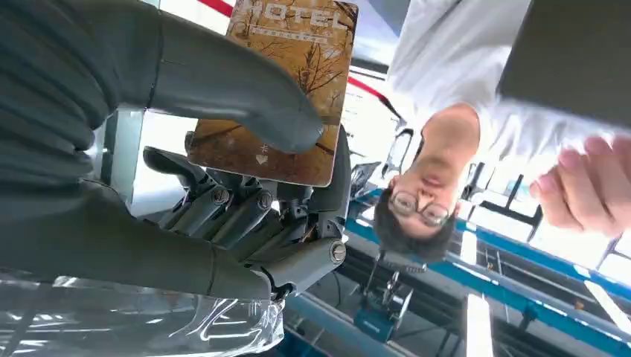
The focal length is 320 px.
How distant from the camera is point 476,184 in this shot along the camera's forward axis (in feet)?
7.068

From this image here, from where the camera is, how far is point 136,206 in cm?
316.5
